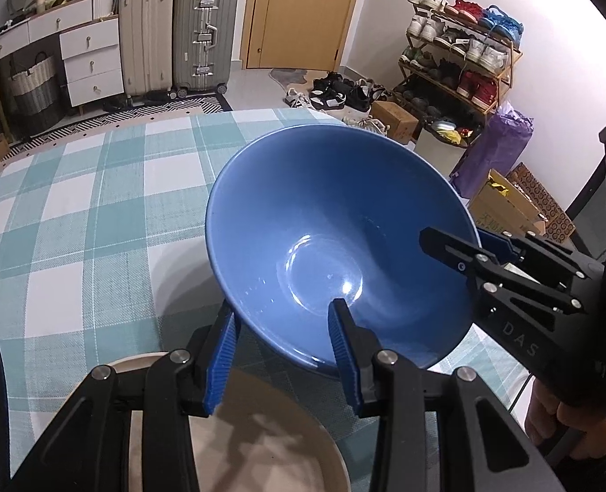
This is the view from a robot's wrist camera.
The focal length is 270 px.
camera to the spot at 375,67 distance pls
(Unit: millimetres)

2241 millimetres.

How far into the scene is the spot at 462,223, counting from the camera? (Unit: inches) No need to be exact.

Approximately 7 inches.

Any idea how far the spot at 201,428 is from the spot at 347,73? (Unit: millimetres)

My estimate is 3248 millimetres.

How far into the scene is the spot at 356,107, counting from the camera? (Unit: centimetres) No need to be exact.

Roughly 189 centimetres.

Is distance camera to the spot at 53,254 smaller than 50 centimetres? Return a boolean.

True

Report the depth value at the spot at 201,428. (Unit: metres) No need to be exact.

It's about 0.17 metres away.

